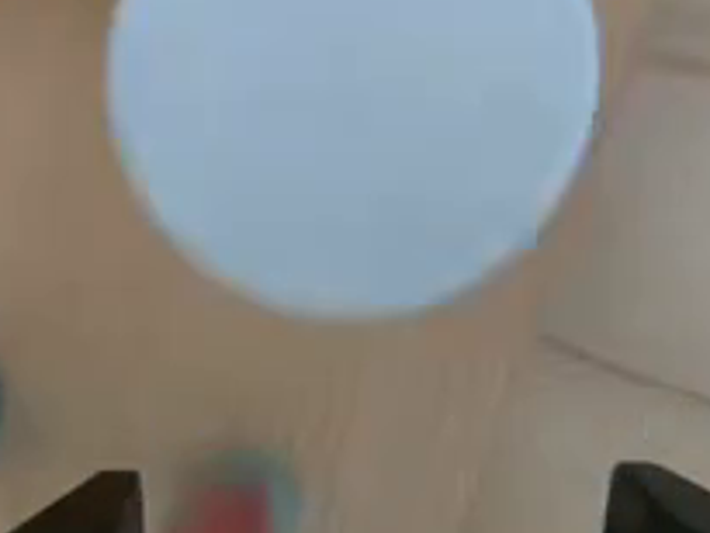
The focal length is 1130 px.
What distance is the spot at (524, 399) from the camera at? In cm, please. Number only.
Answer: 23.2
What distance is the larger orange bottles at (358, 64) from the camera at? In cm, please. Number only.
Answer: 9.7
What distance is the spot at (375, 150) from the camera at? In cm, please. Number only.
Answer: 10.0
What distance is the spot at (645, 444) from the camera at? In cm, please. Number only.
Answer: 23.4
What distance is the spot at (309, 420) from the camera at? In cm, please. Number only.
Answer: 18.5
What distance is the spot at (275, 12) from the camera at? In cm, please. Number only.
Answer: 9.7
